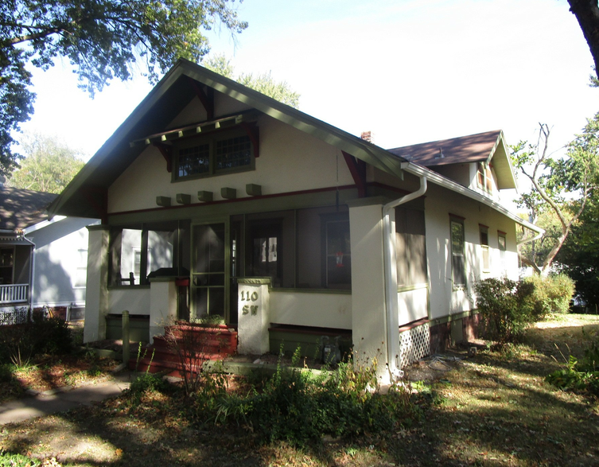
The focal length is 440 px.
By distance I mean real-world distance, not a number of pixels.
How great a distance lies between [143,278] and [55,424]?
518 centimetres

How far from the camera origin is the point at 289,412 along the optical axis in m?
5.18

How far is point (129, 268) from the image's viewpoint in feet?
58.1

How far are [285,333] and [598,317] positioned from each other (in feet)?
49.6

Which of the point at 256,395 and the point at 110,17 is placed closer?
the point at 256,395

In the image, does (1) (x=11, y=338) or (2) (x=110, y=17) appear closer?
(1) (x=11, y=338)

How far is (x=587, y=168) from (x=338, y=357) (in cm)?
2696

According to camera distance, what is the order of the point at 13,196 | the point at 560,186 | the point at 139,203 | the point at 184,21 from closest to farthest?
the point at 139,203 < the point at 184,21 < the point at 13,196 < the point at 560,186

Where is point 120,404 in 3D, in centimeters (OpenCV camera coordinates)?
(-268, 256, 673)

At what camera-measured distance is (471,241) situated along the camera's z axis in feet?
39.6

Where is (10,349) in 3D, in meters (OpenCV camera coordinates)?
(-6.01, 2.42, 9.42)

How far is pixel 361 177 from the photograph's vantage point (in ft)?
24.3

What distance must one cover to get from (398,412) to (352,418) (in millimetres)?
738

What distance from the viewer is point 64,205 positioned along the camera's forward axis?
11.0 metres

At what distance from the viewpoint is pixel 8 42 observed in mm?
13810

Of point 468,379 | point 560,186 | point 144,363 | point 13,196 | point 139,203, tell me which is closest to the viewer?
point 468,379

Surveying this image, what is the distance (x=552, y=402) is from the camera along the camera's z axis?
6.10m

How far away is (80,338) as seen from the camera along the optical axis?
12065 mm

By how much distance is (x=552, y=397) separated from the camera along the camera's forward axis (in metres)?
6.31

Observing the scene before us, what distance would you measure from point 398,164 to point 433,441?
363 cm

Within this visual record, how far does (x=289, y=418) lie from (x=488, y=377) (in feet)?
13.4

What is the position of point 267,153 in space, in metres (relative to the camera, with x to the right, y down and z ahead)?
(-0.63, -1.59, 8.93)

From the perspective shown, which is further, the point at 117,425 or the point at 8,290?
the point at 8,290
